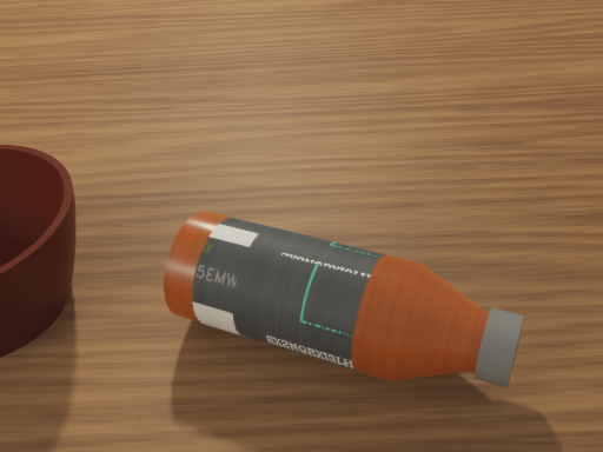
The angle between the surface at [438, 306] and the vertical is 64°.
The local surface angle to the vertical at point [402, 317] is 47°.
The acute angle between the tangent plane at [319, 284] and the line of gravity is 61°.
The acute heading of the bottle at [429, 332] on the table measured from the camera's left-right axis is 24°.
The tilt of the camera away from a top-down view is 50°.
